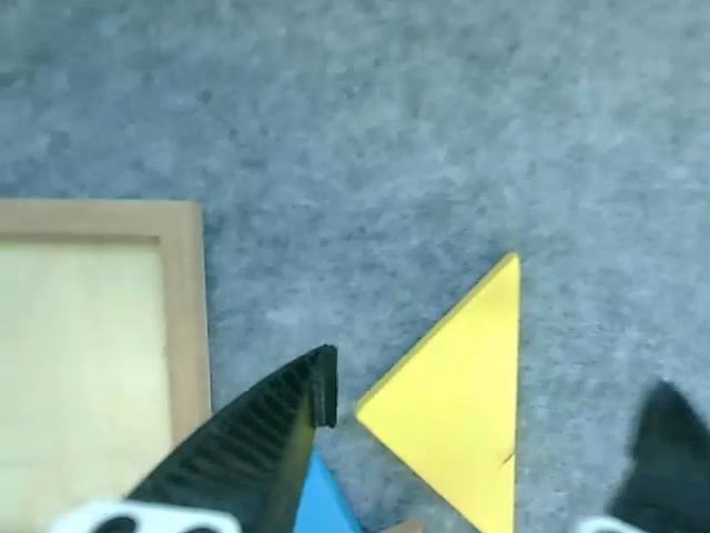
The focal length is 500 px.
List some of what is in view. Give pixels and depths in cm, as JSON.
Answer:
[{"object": "wooden tray", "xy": [183, 322], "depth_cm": 14.7}]

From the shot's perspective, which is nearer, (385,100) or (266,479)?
(266,479)

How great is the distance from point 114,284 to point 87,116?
5.0cm

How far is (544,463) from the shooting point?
0.158 meters

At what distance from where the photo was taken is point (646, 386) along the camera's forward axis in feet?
0.502

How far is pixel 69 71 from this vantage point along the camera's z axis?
5.78 inches

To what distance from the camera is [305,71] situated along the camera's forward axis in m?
0.145

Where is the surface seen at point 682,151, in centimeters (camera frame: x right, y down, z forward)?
(9.1, -3.3, 14.5)

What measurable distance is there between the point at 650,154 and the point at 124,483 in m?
0.189

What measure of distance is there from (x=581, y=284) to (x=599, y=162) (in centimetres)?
3.6

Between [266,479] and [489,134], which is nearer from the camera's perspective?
[266,479]

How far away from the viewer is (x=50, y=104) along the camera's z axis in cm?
14.8

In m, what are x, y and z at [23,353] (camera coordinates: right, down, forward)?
(-0.107, 0.027, 0.155)

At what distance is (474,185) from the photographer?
0.148 m

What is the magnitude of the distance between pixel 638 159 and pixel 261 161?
110mm

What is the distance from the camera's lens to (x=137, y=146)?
0.488ft

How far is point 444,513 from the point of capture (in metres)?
0.161
